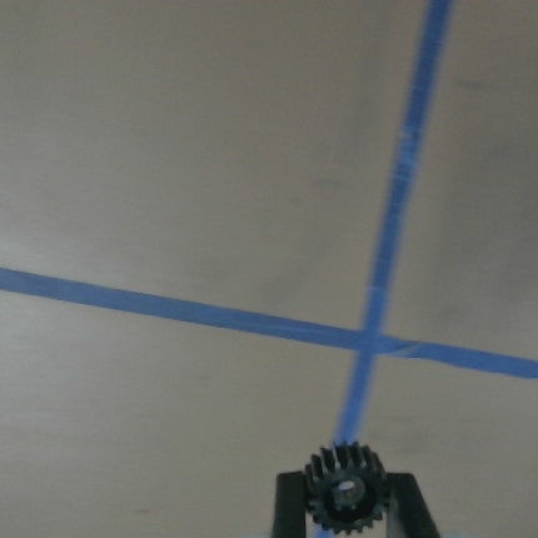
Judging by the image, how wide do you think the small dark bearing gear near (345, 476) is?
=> about 2.0 cm
